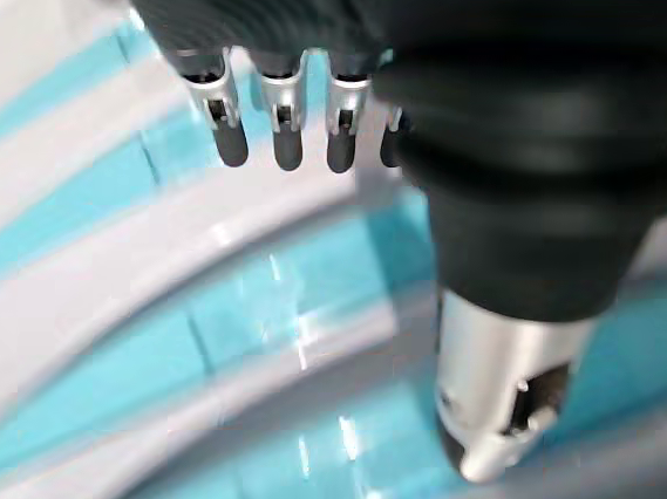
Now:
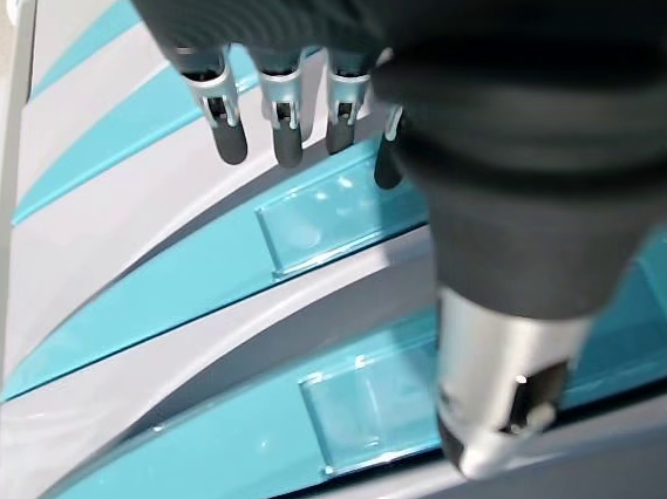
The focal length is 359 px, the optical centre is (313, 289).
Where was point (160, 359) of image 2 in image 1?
[96, 473]
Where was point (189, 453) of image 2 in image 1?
out of view
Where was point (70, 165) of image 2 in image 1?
out of view
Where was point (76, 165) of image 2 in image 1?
out of view
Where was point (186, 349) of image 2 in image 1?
[123, 462]
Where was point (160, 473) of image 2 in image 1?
out of view
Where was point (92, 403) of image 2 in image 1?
out of view
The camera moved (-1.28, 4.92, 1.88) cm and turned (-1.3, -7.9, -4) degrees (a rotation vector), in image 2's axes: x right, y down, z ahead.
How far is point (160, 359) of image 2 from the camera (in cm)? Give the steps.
In image 1: (96, 473)
Lens distortion: small
With the camera's turn undone = (96, 473) rotated by (1.3, 7.9, 4) degrees = (150, 438)
Disparity in y = 438 − 359 = 79 px
Pixels from centre = 438 − 289 = 149 px
Depth = (focal length × move down − pixels from centre × move ahead) ÷ disparity = (359 × 4.92 − 149 × 1.88) ÷ 79 = (1766.28 − 280.12) ÷ 79 = 1486.16 ÷ 79 = 18.8 cm
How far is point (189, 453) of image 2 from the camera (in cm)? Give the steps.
In image 1: out of view, so can't triangulate
Depth ≈ 16.2 cm
